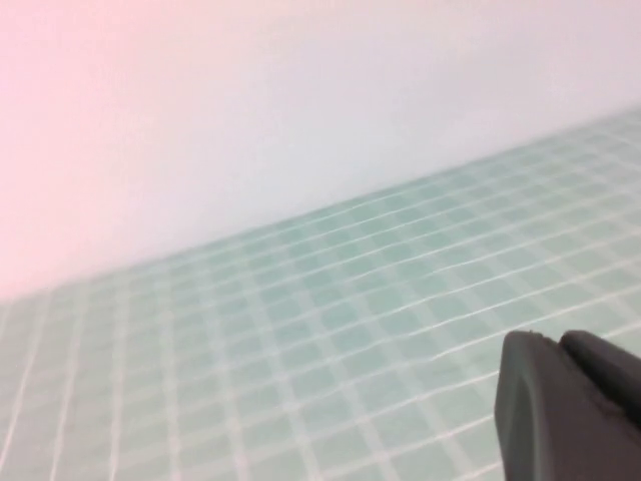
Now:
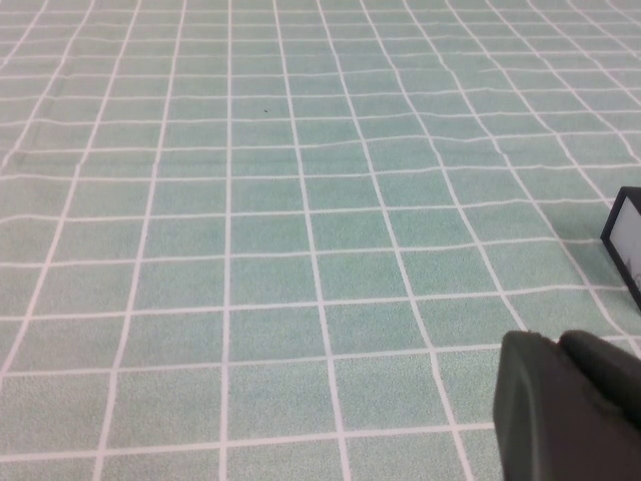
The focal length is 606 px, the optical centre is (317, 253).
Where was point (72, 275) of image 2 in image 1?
out of view
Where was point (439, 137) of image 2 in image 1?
[411, 361]
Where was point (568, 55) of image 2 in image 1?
[499, 235]
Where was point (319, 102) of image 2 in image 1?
[301, 352]
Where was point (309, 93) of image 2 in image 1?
[290, 344]
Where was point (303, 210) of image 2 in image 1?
out of view
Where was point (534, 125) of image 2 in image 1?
[488, 323]
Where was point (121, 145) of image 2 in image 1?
[141, 456]
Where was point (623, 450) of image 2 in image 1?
on the gripper
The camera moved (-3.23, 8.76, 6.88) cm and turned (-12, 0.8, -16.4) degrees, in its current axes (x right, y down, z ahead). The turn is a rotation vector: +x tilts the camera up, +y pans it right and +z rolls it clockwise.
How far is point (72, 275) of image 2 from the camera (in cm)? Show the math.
In image 1: out of view, so can't triangulate
Depth ~ 32.9 cm
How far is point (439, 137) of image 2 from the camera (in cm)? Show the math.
In image 1: (411, 361)
Lens distortion: small
Without the rotation = (411, 361) rotated by (12, -0.8, 16.4) degrees = (385, 255)
Disparity in y = 255 - 137 = 118 px
Pixels from centre = 255 - 253 = 2 px
Depth = (focal length * move down - pixels from centre * move ahead) / disparity = (606 * 8.76 - 2 * 6.88) / 118 = (5308.56 - 13.76) / 118 = 5294.8 / 118 = 44.9 cm
